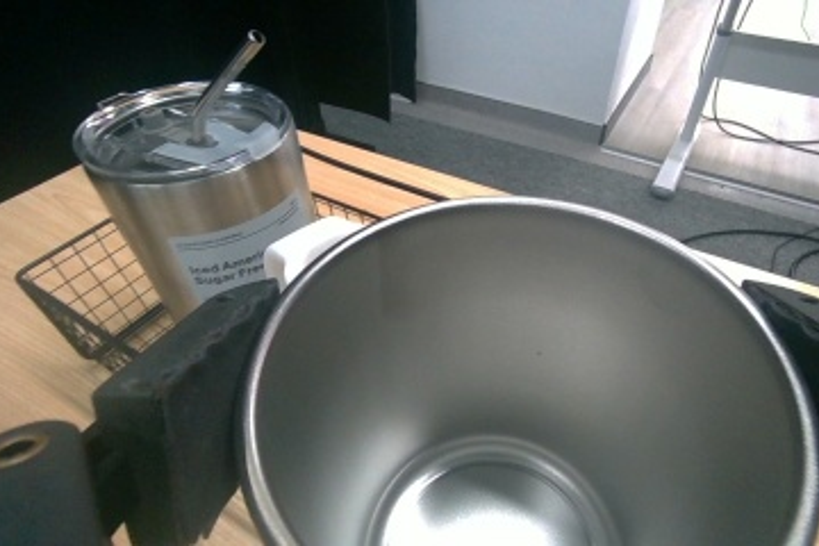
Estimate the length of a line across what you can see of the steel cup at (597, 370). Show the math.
Physical size ≈ 8.0 cm
Edges: (251, 370), (795, 370)
Size in the image = 795 - 251 = 544 px
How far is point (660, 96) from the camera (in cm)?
210.2
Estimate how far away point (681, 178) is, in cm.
166.0
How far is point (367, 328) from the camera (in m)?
0.095
